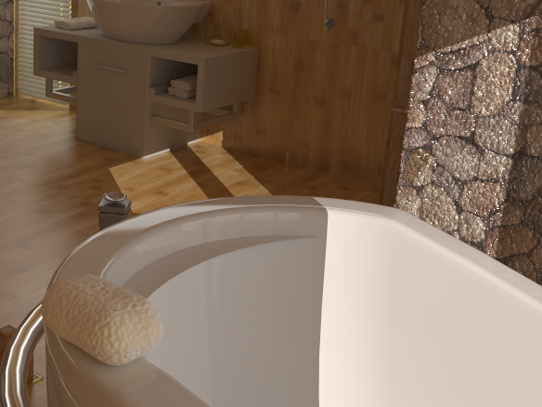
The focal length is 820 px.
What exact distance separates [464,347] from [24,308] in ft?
4.90

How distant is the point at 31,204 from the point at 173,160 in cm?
97

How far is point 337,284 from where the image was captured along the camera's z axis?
164cm

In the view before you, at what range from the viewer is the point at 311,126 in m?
3.41

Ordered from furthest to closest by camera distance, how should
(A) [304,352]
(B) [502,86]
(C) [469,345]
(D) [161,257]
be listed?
(B) [502,86] > (A) [304,352] > (C) [469,345] > (D) [161,257]

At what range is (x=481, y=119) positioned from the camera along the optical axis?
98.7 inches

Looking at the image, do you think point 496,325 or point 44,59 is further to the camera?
point 44,59

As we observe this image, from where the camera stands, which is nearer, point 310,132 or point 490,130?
point 490,130

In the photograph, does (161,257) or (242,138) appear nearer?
(161,257)

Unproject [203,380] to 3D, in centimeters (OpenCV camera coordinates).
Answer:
(-13, 33, 158)

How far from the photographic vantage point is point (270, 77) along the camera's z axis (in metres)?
4.26

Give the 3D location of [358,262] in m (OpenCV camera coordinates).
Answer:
(0.17, 0.11, 1.63)

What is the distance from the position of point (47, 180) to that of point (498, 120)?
2.10 metres

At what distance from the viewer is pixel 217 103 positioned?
13.2 ft

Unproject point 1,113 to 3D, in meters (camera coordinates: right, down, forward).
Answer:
(-1.61, -0.53, 4.77)

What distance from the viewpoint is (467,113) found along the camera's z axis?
252cm

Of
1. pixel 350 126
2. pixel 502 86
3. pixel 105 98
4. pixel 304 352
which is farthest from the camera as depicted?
pixel 105 98

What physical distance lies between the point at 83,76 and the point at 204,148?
753 millimetres

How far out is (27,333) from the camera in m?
1.28

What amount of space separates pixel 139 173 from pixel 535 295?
8.78 ft

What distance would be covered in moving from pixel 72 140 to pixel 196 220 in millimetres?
3032

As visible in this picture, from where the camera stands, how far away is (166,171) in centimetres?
401

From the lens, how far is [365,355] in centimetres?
167
